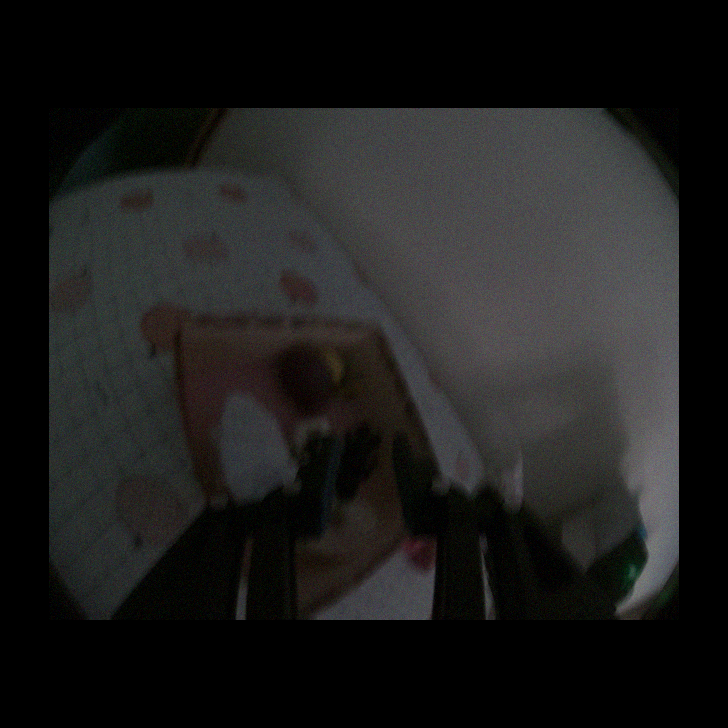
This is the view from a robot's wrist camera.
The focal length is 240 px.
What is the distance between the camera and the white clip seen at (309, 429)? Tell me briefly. 24.9 cm from the camera.
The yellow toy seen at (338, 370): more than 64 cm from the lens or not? no
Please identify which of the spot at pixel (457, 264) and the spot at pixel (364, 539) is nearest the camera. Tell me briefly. The spot at pixel (364, 539) is in front.
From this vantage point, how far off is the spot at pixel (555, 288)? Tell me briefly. About 35.8 cm.
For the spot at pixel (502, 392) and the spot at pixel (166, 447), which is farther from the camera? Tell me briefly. The farther one is the spot at pixel (502, 392).
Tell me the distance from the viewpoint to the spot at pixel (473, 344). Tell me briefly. Estimated at 50.8 cm.
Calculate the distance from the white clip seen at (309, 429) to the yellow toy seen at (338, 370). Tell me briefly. It comes to 7.7 cm.
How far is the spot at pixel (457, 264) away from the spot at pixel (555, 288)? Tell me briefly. Around 22.6 cm.
